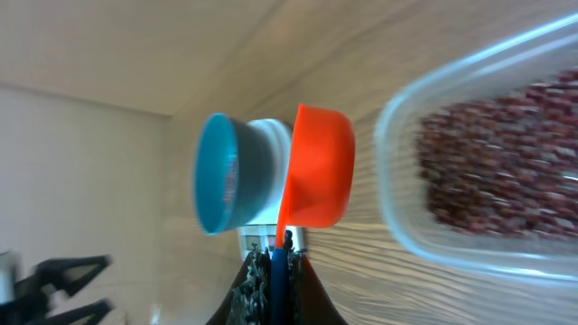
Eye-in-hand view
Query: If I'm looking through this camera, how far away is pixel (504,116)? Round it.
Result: 18 cm.
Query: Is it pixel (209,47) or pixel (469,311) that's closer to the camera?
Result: Pixel (469,311).
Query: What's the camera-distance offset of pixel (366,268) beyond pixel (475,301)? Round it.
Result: 8 cm.
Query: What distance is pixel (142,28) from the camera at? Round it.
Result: 59 cm.
